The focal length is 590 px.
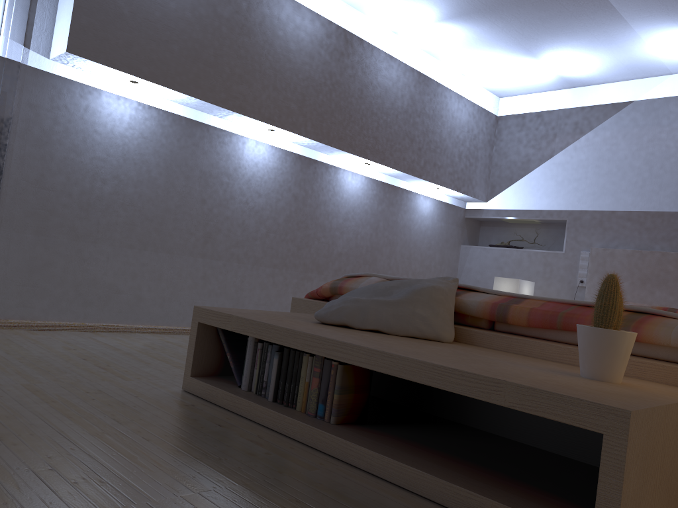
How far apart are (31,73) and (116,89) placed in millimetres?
434

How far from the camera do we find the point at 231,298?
3.85m

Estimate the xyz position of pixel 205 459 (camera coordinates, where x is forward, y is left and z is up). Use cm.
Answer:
(140, 32, -49)

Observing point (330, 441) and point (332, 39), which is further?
point (332, 39)

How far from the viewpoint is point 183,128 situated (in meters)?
3.52

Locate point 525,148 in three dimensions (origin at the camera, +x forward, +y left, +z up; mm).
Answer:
(5336, -1694, 960)

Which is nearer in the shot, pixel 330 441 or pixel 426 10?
pixel 330 441

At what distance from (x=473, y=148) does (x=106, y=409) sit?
432 centimetres

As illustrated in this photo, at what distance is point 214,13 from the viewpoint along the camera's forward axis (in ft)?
11.0

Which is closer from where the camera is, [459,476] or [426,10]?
[459,476]

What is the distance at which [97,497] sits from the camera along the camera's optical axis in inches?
43.8

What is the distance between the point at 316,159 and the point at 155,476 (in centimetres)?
326

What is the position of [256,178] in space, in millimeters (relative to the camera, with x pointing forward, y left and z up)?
(3925, 551, 507)

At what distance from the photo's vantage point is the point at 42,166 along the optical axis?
2.98 m

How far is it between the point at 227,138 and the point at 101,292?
1.23 metres

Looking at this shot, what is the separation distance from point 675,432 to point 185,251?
2.89 metres

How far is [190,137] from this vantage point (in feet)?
11.7

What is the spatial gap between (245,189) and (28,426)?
2554 millimetres

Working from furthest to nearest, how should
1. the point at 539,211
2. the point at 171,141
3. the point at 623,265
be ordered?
the point at 539,211 > the point at 623,265 > the point at 171,141

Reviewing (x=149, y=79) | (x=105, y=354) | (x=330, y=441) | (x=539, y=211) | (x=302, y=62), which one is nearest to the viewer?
(x=330, y=441)

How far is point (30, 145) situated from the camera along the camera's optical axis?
9.64 feet

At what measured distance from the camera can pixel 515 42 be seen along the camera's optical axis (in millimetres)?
4350

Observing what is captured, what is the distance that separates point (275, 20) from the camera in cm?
368
